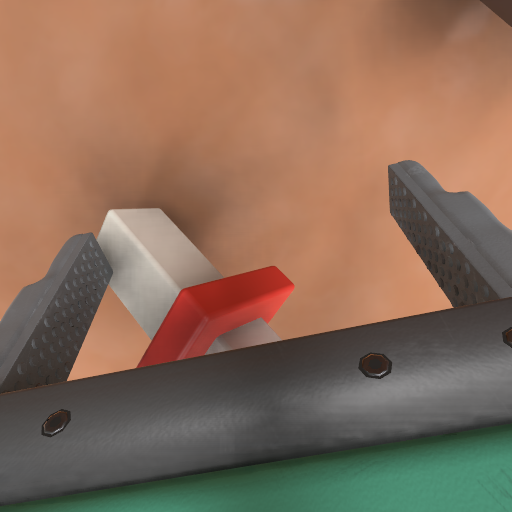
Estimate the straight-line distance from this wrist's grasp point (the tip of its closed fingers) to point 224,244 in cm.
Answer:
5.9

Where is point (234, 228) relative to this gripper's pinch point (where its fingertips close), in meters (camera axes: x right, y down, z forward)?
(-0.005, -0.001, 0.053)

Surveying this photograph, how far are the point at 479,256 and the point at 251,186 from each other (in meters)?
0.119

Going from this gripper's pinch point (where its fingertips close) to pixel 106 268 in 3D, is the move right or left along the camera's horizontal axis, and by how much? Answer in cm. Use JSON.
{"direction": "left", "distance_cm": 5.2}

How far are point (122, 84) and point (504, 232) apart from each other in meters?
0.148

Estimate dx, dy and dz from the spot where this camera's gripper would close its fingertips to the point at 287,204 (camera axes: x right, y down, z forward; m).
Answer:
(0.021, -0.013, 0.047)

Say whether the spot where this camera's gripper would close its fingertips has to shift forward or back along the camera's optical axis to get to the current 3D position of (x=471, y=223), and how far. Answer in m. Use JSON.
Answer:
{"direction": "back", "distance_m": 0.050}

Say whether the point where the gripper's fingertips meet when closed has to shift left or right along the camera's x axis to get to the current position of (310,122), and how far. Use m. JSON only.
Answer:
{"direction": "right", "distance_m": 0.030}

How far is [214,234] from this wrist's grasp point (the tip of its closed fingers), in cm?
5.6

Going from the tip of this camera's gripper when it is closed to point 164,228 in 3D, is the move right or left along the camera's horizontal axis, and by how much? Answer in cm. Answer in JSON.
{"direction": "left", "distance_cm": 3.3}

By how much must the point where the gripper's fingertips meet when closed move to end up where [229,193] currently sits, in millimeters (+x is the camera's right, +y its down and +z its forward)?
(-7, -17, 42)

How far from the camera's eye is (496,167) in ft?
0.640

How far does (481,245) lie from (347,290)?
0.140 meters

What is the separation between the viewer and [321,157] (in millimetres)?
187

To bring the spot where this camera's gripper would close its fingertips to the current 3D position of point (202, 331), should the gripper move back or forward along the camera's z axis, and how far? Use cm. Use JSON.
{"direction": "back", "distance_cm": 3.0}

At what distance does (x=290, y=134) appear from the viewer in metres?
0.180

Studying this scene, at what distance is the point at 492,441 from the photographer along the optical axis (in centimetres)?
4.6

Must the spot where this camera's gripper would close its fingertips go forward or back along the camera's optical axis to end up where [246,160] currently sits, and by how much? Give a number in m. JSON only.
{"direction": "forward", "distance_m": 0.033}

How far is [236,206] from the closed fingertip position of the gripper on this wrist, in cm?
4.7

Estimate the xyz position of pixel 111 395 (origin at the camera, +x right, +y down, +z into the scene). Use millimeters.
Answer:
(-24, 23, 65)
